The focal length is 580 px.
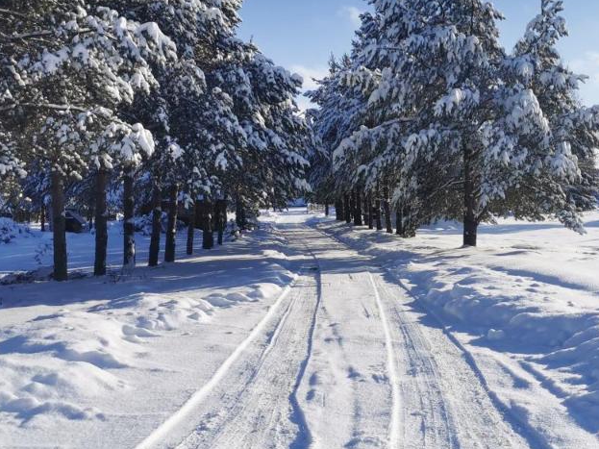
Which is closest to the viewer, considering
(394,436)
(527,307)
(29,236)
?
(394,436)

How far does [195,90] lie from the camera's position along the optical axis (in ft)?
56.1

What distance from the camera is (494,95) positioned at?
18265 millimetres

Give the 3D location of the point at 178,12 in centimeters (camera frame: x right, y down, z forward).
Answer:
(-323, -585, 1623)

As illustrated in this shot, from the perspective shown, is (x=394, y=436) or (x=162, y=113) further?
(x=162, y=113)

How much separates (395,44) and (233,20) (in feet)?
18.3

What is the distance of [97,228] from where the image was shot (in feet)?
58.9

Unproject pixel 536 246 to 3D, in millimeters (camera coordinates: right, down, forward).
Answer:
(9039, 843, 20922)

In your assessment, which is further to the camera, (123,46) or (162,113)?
(162,113)

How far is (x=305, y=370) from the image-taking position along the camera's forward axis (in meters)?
6.47

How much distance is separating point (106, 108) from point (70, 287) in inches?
178

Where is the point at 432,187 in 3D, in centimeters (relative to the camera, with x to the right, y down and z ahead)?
(496, -140, 2087)

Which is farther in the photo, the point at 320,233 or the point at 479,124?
the point at 320,233

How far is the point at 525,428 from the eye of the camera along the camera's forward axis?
4554mm

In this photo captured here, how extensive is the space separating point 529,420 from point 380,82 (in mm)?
16815

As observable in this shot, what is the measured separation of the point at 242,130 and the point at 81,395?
40.7 ft

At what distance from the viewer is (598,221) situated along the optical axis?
135 feet

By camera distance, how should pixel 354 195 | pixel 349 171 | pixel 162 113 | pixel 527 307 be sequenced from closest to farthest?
pixel 527 307 → pixel 162 113 → pixel 349 171 → pixel 354 195

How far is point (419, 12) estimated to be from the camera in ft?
64.4

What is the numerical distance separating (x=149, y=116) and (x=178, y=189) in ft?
11.2

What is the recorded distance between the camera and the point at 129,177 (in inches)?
681

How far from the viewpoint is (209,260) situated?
21147 mm

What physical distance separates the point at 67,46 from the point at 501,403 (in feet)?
34.6
